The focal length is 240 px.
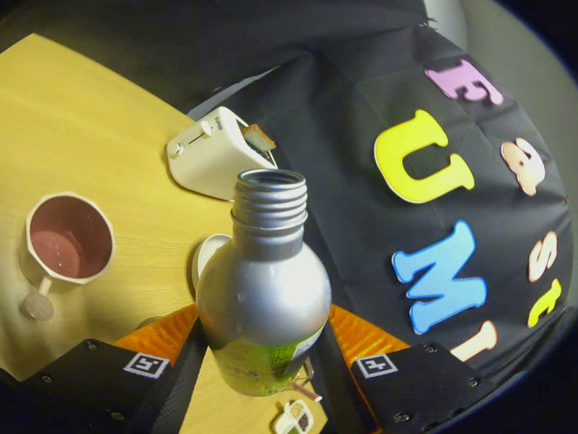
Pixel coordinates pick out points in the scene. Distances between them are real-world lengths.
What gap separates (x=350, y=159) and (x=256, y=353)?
0.671m

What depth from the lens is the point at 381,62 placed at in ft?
2.231

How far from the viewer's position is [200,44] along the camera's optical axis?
1.701ft

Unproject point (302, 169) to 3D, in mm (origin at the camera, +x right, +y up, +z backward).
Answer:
(41, 166, -707)

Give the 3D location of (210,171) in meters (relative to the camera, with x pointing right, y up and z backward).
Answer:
(-0.147, 0.098, -0.421)

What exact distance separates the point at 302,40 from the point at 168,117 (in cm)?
59.7

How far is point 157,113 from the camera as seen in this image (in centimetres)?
49.6

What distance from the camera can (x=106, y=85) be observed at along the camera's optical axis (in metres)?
0.342

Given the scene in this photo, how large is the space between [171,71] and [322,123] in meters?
0.551

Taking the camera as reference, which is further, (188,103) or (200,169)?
(188,103)

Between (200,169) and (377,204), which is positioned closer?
(200,169)

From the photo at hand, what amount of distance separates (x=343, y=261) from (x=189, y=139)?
1.713 ft

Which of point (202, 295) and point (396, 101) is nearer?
point (202, 295)

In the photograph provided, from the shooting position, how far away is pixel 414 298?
57.6 cm

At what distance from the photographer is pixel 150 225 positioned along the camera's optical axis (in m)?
0.328

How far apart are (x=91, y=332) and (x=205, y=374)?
0.573 ft

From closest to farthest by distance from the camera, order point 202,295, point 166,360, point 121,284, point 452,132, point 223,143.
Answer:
1. point 166,360
2. point 202,295
3. point 121,284
4. point 223,143
5. point 452,132

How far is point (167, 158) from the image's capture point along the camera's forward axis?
452 mm

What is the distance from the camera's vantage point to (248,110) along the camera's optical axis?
0.790m

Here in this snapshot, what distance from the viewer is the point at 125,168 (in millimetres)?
328

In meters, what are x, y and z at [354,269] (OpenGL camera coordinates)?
(0.186, -0.168, -0.631)

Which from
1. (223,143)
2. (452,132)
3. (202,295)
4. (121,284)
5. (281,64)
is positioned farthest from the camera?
(281,64)

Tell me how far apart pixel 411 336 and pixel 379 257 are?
31.2 cm
